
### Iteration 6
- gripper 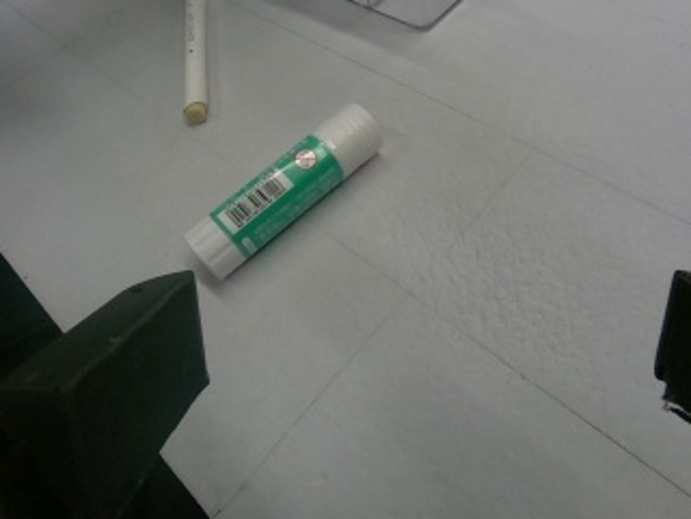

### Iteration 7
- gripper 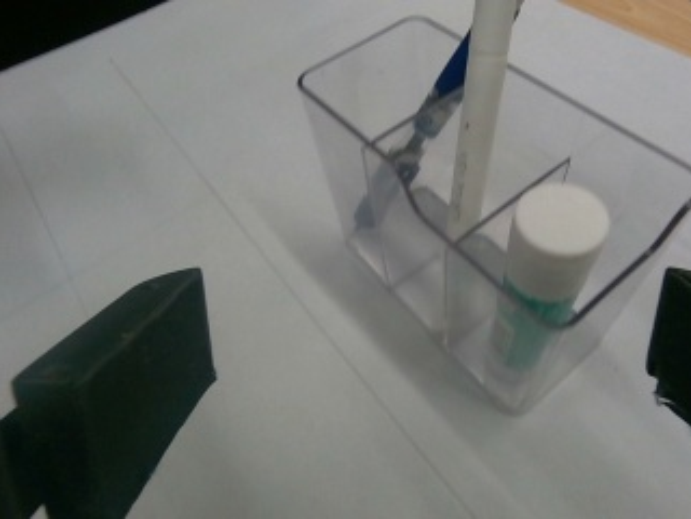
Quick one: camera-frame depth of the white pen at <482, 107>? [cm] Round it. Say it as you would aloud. sixteen centimetres
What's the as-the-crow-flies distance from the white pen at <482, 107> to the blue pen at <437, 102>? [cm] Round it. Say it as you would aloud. three centimetres
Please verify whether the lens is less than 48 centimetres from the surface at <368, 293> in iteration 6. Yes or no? yes
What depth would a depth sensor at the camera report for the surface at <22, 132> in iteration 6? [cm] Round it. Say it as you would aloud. thirty centimetres
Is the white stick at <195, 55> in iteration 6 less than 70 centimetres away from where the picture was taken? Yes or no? yes
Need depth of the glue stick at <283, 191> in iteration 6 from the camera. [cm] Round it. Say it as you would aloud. twenty centimetres
